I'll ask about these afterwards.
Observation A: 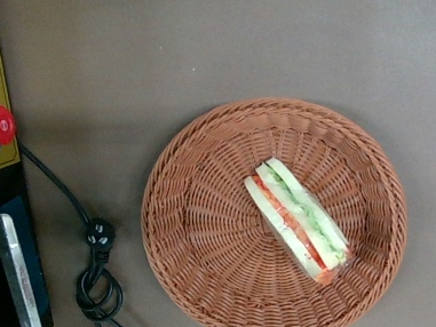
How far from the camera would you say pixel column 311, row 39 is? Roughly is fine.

49 centimetres

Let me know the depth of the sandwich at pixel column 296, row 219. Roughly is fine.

44 centimetres

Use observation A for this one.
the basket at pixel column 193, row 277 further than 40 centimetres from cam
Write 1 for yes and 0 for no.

1

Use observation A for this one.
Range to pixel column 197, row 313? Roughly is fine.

52 centimetres

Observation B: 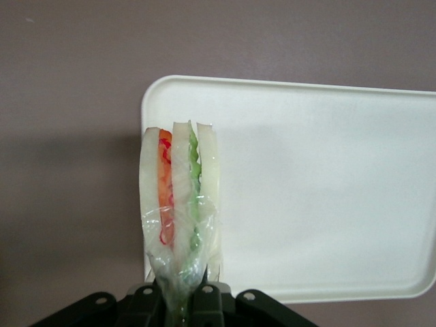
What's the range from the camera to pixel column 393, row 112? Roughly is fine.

31 centimetres

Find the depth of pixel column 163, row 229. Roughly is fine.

13 centimetres

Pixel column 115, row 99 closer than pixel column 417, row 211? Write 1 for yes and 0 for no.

1

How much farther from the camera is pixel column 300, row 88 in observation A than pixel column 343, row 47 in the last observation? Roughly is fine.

21 centimetres

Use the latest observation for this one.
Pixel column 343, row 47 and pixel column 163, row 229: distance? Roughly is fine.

28 centimetres

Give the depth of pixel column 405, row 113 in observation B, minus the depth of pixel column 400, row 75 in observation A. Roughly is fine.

-17 centimetres

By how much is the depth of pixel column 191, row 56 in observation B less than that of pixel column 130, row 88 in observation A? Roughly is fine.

26 centimetres

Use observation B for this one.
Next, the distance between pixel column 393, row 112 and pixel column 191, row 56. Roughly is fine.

24 centimetres

